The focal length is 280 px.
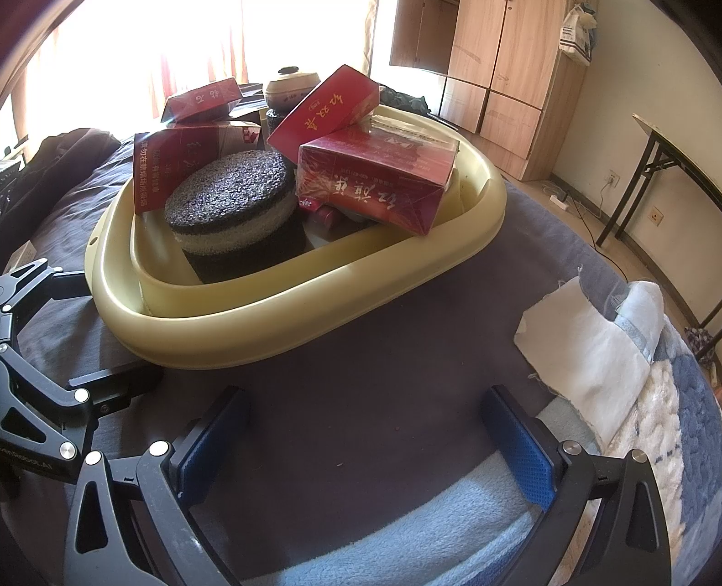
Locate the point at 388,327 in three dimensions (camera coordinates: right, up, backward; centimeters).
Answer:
(1.2, -1.5, -12.6)

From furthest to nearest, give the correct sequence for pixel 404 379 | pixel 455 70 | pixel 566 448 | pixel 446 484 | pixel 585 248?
pixel 455 70
pixel 585 248
pixel 404 379
pixel 446 484
pixel 566 448

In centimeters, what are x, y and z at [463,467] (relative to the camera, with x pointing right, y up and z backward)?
(3.8, -6.5, -8.6)

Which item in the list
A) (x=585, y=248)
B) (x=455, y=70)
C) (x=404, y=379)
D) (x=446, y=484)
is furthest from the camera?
(x=455, y=70)

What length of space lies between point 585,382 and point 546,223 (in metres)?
0.13

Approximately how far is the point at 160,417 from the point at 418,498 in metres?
0.11

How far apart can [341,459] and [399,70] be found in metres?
1.95

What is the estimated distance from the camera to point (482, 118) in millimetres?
1247

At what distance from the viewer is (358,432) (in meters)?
0.10

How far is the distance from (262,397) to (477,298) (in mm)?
112

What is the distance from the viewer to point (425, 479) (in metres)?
0.08

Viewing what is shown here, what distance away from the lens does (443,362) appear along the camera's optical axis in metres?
0.12

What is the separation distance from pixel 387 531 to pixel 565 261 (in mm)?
189

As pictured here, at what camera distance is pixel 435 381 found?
11.0 centimetres

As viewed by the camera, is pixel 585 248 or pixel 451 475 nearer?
pixel 451 475

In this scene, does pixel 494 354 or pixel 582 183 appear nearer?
pixel 494 354

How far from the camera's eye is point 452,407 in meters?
0.10

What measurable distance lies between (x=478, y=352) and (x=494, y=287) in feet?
0.14

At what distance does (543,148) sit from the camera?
1.13m

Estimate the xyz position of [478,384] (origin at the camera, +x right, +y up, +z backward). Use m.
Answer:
(0.050, -0.039, -0.108)

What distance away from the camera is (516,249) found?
161 mm

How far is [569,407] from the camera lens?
0.10 meters

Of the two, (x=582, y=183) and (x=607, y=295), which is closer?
(x=607, y=295)
